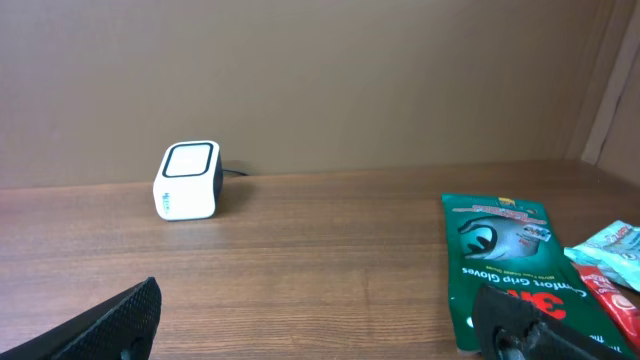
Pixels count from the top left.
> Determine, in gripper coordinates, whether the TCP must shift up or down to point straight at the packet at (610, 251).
down
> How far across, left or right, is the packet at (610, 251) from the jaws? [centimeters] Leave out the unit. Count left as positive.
-31.2
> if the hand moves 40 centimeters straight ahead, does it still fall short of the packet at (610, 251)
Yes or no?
no
